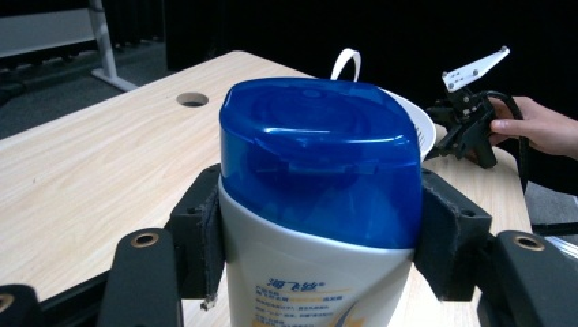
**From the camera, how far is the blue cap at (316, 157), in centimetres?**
About 6.4 cm.

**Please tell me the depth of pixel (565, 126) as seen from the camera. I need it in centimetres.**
About 39.3 cm.

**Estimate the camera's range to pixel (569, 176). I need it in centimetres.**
About 129.4 cm.

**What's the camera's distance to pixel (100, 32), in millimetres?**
About 1511 mm.

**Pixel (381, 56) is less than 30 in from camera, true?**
No.

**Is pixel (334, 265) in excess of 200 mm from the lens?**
No.

